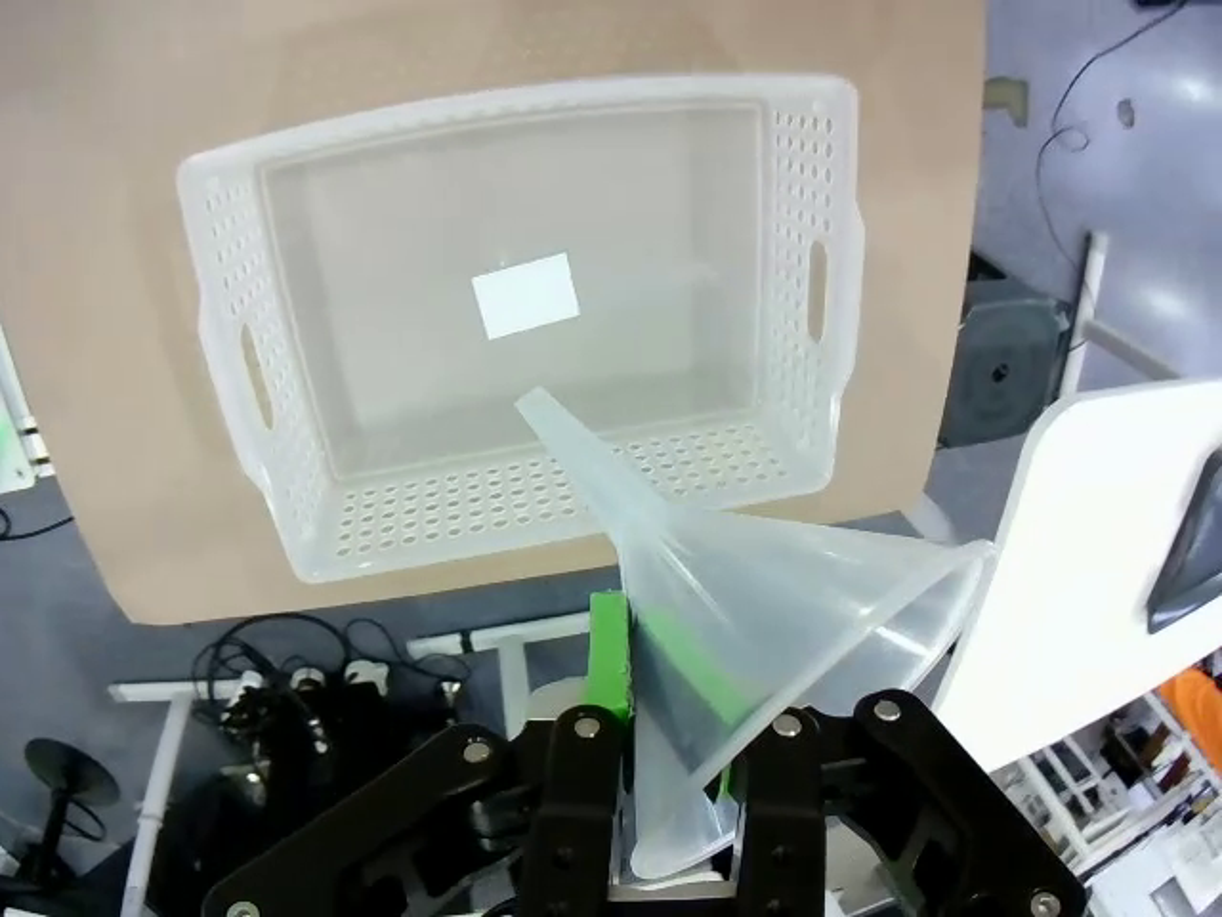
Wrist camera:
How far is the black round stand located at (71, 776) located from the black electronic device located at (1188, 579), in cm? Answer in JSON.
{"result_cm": 273.6}

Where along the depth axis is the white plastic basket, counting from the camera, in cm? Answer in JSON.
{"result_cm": 35.7}

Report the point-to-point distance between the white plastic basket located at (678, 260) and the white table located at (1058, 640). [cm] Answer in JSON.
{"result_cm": 63.9}

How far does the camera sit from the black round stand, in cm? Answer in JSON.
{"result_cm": 154.9}

